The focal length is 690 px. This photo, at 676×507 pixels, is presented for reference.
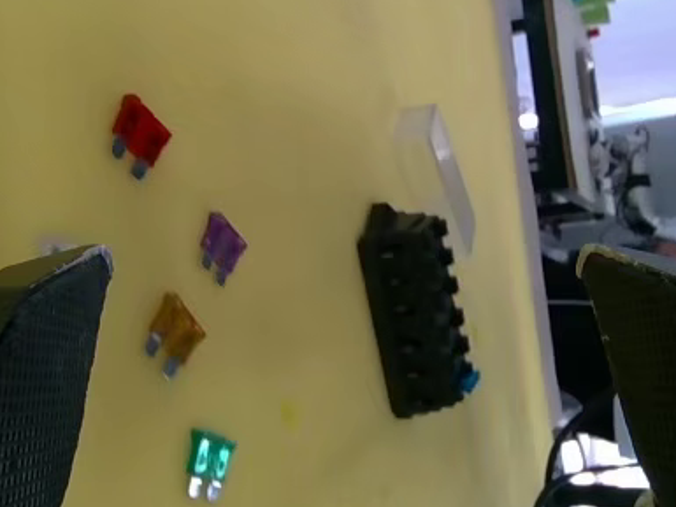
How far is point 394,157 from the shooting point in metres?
0.380

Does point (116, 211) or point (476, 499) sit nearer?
point (116, 211)

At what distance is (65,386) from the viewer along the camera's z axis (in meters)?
0.085

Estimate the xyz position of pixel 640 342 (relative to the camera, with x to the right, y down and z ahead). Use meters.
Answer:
(0.038, 0.011, 0.090)

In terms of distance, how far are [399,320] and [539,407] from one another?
1.218ft

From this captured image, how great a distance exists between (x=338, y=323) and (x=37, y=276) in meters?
0.218

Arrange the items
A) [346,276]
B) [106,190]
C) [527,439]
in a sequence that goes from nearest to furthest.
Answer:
[106,190] → [346,276] → [527,439]

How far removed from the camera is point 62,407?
0.273ft

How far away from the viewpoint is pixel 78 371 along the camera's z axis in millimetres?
90

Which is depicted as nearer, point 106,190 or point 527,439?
point 106,190

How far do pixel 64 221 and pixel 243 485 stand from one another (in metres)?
0.101

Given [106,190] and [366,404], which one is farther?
[366,404]

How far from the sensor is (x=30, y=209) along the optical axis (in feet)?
0.495

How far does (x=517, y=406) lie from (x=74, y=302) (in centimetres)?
51.8

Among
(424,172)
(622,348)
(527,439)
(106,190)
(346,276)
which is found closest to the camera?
(622,348)

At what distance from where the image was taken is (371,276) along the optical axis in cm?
32.4

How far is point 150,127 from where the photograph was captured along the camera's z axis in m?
0.188

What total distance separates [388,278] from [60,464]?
0.248 meters

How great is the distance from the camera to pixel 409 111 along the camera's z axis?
398 mm

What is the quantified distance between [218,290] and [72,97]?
0.075 metres

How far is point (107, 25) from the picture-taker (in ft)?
0.594

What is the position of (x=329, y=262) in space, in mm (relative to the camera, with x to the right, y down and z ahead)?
(-4, 3, 292)

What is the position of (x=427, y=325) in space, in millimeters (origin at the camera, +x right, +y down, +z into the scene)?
(41, 33, 327)
